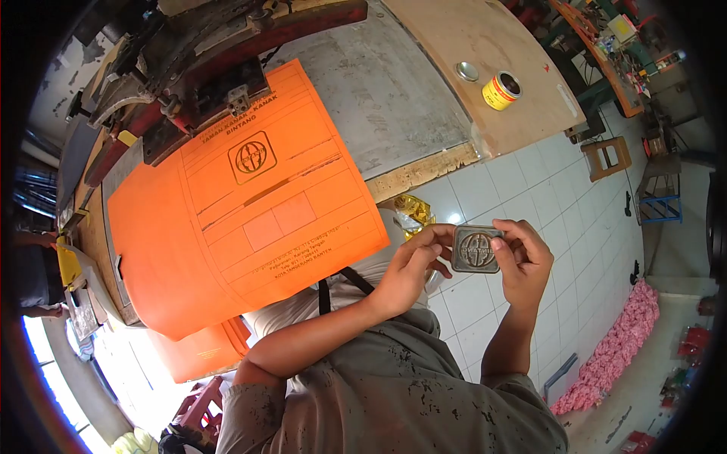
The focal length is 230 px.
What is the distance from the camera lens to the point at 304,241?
298mm

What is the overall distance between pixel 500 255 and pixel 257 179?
1.089 ft

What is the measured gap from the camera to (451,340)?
1.205 m

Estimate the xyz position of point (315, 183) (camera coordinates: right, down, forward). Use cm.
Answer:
(-7.1, -5.5, 29.7)

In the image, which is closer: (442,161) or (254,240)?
(254,240)

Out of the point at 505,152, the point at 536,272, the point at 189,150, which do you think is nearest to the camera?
the point at 536,272

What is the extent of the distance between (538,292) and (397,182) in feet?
0.836

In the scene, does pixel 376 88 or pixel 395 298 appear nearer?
pixel 395 298

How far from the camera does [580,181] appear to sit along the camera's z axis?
138.6 centimetres

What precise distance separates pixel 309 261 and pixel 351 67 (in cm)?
31.2

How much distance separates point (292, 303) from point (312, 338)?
0.223 m

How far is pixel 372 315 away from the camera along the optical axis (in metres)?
0.286

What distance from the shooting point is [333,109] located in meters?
0.306

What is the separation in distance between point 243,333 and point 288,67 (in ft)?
2.619

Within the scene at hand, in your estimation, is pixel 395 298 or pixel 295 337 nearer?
pixel 395 298

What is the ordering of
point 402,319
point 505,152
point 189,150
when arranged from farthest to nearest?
point 402,319, point 505,152, point 189,150

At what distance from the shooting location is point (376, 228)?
0.322 meters

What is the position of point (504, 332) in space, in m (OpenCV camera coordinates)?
(0.222, 0.178, 0.308)

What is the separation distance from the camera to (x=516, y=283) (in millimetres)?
244

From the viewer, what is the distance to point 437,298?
1.211m

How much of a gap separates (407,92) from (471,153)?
0.460ft

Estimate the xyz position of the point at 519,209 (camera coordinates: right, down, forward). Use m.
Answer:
(0.981, -0.102, 1.301)

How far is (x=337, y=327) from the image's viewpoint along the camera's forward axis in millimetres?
296
